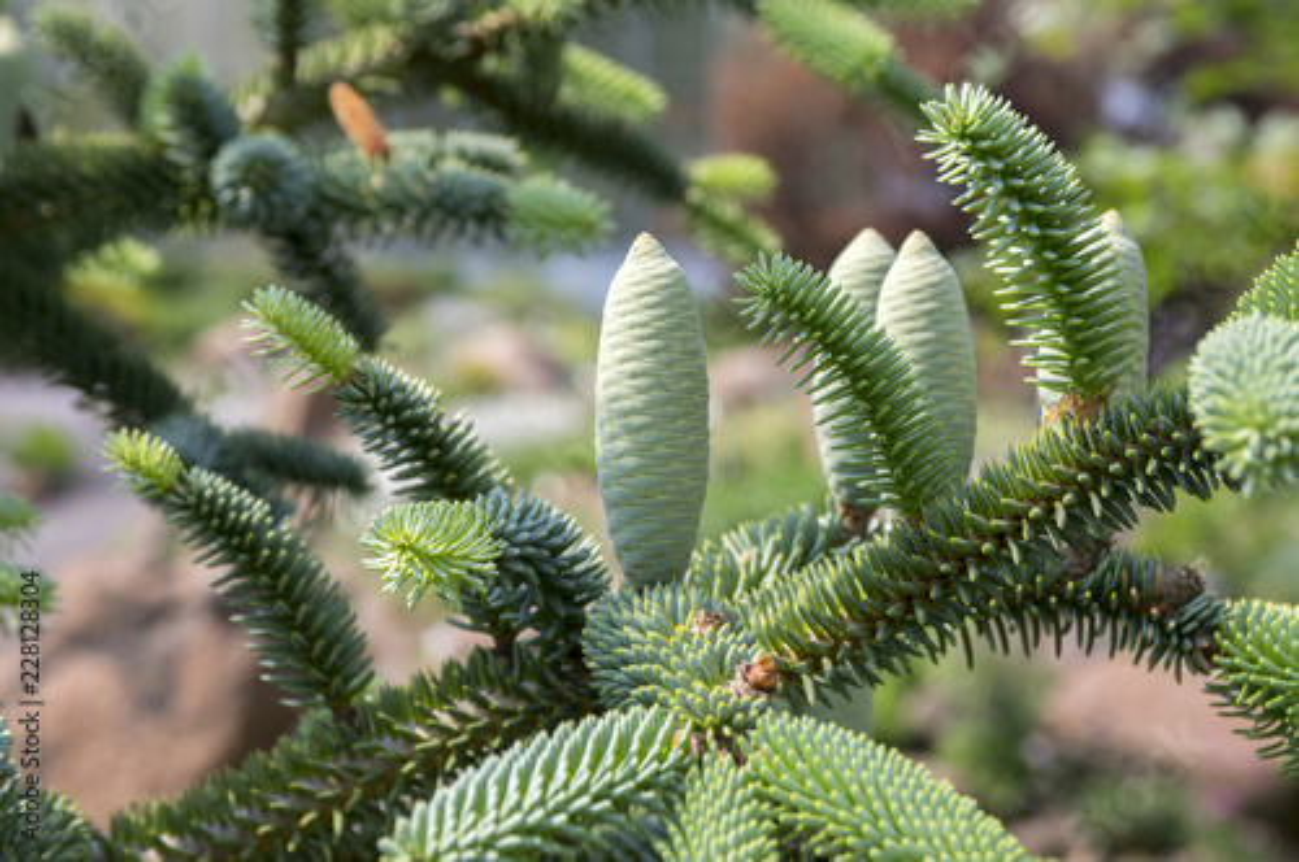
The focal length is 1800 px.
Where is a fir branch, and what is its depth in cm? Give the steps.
Location: (993, 556)
Endpoints: (770, 650), (1211, 463)
Span in pixels = sqrt((1211 - 770)^2 + (650 - 463)^2) = 479 px
True span: about 14.7 cm
Depth = focal length * true span / span in pixels = 1800 * 14.7 / 479 = 55.2 cm
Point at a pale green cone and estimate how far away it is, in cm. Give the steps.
Location: (650, 416)
Endpoints: (648, 234), (653, 582)
Span in pixels = sqrt((653 - 648)^2 + (582 - 234)^2) = 348 px
True span: about 11.1 cm
Depth = focal length * true span / span in pixels = 1800 * 11.1 / 348 = 57.4 cm
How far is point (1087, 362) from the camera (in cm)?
55.1
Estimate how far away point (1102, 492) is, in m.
0.531
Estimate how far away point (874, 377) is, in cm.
54.9
